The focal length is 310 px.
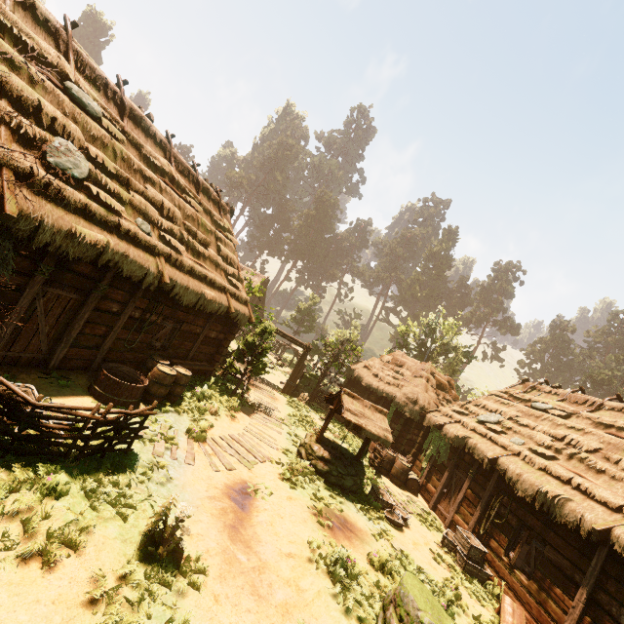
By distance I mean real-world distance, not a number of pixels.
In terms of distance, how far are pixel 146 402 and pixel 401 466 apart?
11.5 m

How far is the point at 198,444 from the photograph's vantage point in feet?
28.3

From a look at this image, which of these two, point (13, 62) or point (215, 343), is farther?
point (215, 343)

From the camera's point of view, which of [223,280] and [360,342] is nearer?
[223,280]

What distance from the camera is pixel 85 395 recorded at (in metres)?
7.77

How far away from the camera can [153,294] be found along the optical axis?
9852 millimetres

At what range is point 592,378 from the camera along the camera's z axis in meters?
41.5

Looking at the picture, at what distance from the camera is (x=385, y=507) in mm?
10742

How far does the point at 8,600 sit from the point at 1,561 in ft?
1.59

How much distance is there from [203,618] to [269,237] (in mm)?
61807

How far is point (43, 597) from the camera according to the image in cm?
349

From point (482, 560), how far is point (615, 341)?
60.8 m

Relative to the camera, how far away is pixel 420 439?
1709cm

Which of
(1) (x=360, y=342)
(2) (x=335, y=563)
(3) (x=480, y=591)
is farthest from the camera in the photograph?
(1) (x=360, y=342)

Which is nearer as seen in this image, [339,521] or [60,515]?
[60,515]

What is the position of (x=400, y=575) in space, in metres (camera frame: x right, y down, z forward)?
(2.17, 6.49, 7.68)

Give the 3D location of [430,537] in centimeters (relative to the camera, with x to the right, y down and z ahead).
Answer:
(414, 788, 1089)

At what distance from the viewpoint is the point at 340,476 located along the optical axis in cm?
1030

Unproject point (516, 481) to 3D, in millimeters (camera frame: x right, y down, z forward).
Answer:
(6787, 5621, 10367)

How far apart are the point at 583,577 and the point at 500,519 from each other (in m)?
2.90

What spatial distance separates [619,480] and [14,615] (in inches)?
522

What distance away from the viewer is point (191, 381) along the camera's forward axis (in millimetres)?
12766

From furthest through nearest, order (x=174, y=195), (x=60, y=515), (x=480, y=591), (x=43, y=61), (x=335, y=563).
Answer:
(x=174, y=195) → (x=480, y=591) → (x=43, y=61) → (x=335, y=563) → (x=60, y=515)
